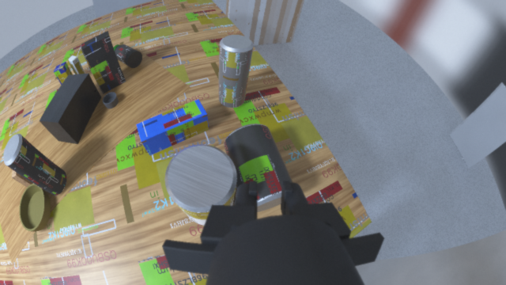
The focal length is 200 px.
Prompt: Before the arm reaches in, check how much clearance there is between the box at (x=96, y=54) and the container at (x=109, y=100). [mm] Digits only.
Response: 31

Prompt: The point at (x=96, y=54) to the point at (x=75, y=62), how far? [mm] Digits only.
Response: 131

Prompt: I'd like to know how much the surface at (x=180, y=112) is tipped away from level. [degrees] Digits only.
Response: 0

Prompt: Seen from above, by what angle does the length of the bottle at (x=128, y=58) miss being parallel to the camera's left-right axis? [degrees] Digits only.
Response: 32

